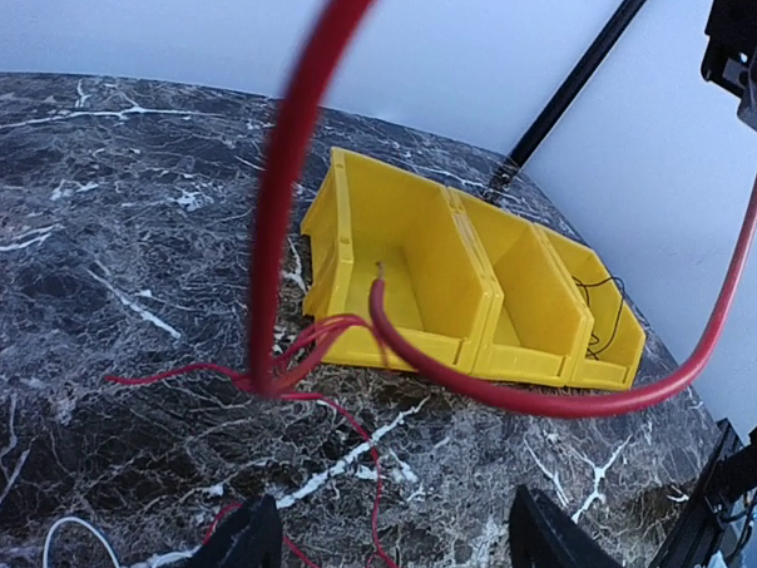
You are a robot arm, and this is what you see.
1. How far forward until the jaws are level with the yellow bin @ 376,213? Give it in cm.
Along the gripper's pointing direction, the yellow bin @ 376,213 lies ahead of the fingertips by 32.8 cm.
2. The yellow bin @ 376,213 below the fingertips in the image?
No.
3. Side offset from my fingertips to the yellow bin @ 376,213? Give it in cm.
The lateral shift required before the jaws line up with the yellow bin @ 376,213 is 1.4 cm to the left.
